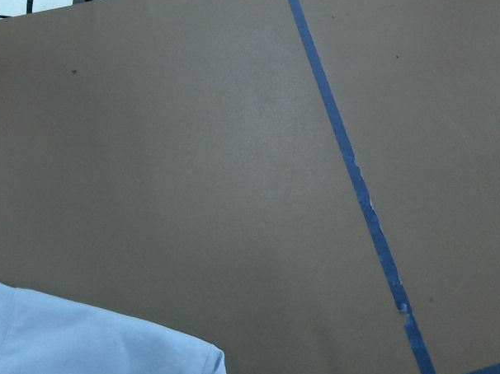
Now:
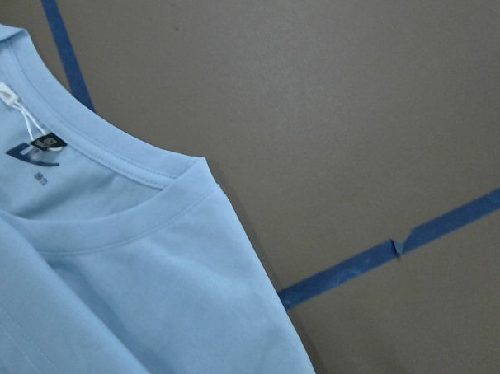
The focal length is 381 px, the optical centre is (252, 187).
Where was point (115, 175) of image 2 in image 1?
out of view
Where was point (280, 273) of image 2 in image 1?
out of view
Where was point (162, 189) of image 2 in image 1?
out of view
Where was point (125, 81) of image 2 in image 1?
out of view
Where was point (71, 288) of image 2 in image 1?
out of view
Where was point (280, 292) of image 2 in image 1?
out of view
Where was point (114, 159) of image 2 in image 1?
out of view
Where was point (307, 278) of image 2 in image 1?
out of view
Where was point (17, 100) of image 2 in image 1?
out of view
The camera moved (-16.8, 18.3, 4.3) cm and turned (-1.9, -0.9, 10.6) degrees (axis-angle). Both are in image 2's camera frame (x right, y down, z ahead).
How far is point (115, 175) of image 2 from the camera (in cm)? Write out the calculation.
Match in image 1: out of view, so can't triangulate
Depth ≈ 22.4 cm
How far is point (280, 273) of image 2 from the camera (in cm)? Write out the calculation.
Match in image 1: out of view, so can't triangulate
Depth ≈ 20.2 cm
